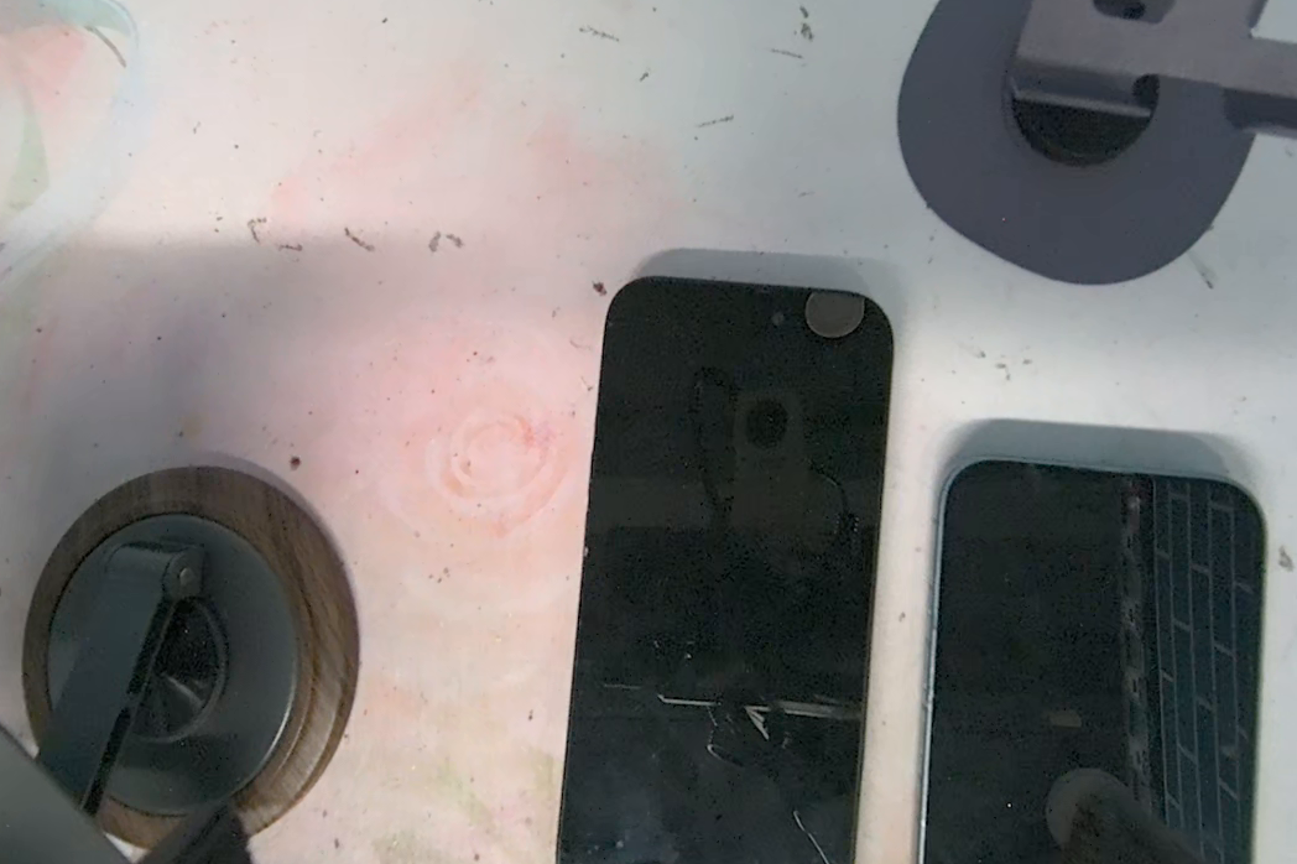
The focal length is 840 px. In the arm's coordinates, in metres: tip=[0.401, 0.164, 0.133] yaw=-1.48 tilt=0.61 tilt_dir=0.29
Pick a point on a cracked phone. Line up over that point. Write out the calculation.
Cracked phone: at (720, 613)
Where the gripper would land: (702, 636)
Error right in the picture ≈ 0.005 m
Error up in the picture ≈ 0.006 m
Picture right, in the arm's axes = (cos(yaw), sin(yaw)) = (cos(-1.48), sin(-1.48)) = (0.091, -0.996)
Picture up, in the arm's axes = (-sin(yaw), cos(yaw)) = (0.996, 0.091)
Move = error right × picture right + error up × picture up = 0.005 × (0.091, -0.996) + 0.006 × (0.996, 0.091) = (0.006, -0.004) m
Goal = tip + move = (0.401, 0.164) + (0.006, -0.004) = (0.407, 0.160) m
Distance to move = √(0.006² + (-0.004)²) = 0.007 m
Lined up before the move (within 0.02 m)? 0.007 < 0.02, so yes
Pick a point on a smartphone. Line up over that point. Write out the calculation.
Smartphone: at (1110, 675)
Where the gripper would land: (702, 636)
Error right in the picture ≈ 0.095 m
Error up in the picture ≈ -0.006 m
Picture right, in the arm's axes = (cos(yaw), sin(yaw)) = (cos(-1.48), sin(-1.48)) = (0.091, -0.996)
Picture up, in the arm's axes = (-sin(yaw), cos(yaw)) = (0.996, 0.091)
Move = error right × picture right + error up × picture up = 0.095 × (0.091, -0.996) + (-0.006) × (0.996, 0.091) = (0.003, -0.095) m
Goal = tip + move = (0.401, 0.164) + (0.003, -0.095) = (0.404, 0.069) m
Distance to move = √(0.003² + (-0.095)²) = 0.095 m
Lined up before the move (within 0.02 m)? 0.095 ≥ 0.02, so no
